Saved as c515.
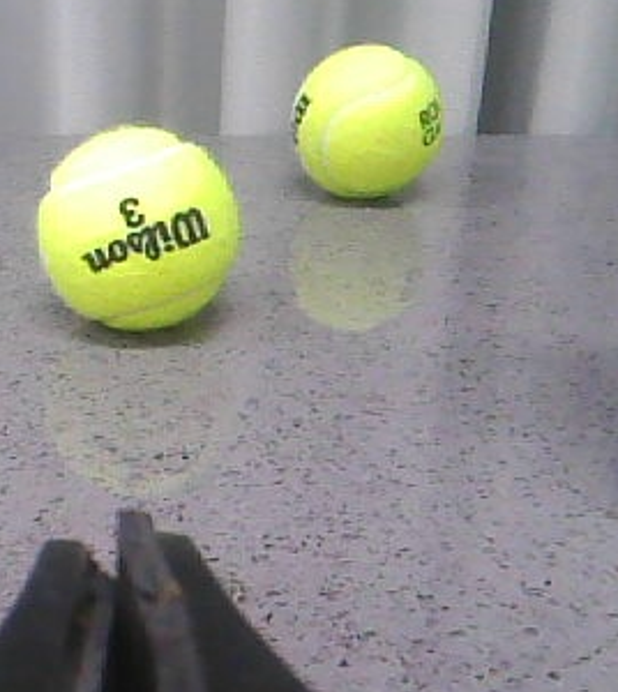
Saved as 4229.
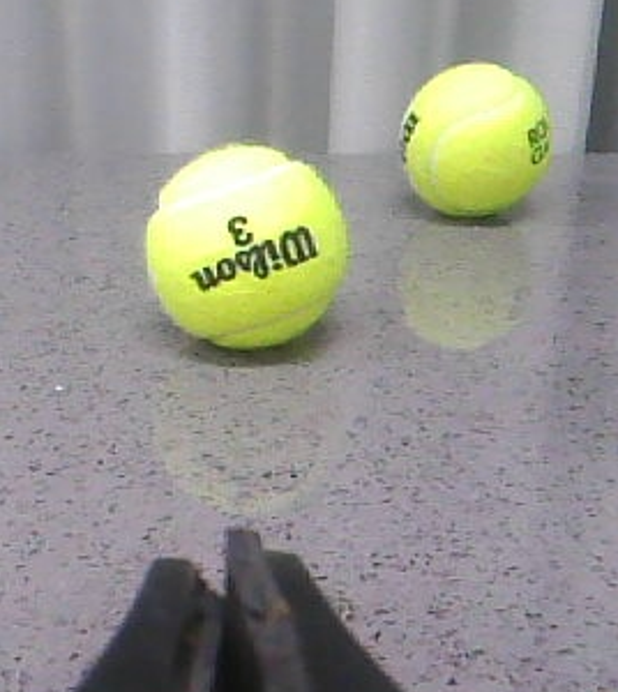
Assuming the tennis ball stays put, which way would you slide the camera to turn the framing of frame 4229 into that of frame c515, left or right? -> right
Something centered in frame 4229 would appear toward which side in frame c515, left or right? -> left
